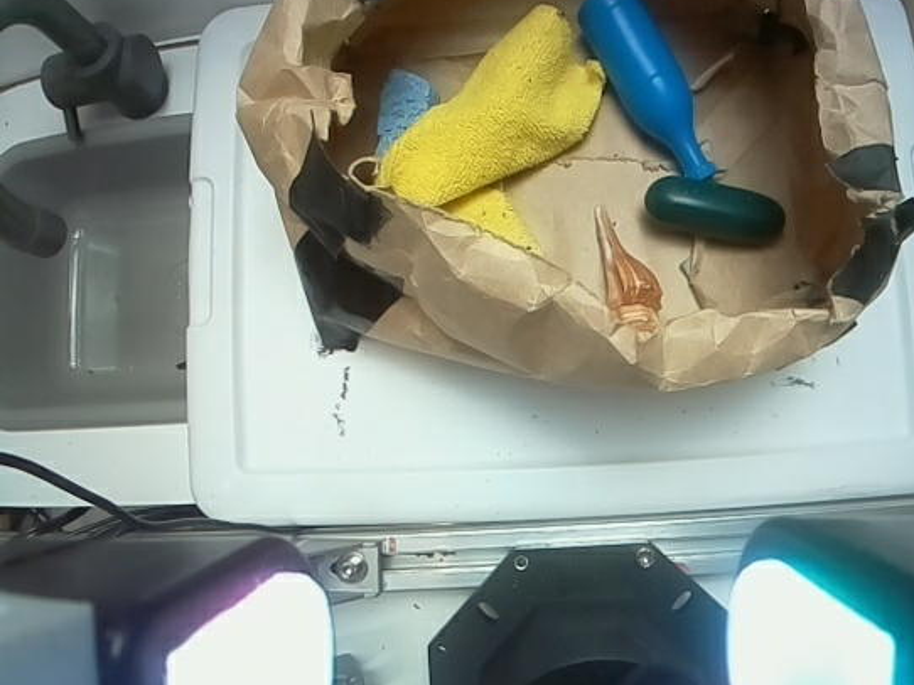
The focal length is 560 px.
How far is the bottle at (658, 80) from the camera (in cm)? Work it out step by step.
Real size: about 3.3 cm
Edges: (620, 102), (680, 68)
Size in the image = sqrt((680 - 620)^2 + (102 - 68)^2) = 69 px
Distance from the camera = focal length * real size / size in the image = 560 * 3.3 / 69 = 26.8 cm
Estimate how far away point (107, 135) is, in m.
0.331
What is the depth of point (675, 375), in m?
0.193
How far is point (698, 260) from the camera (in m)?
0.288
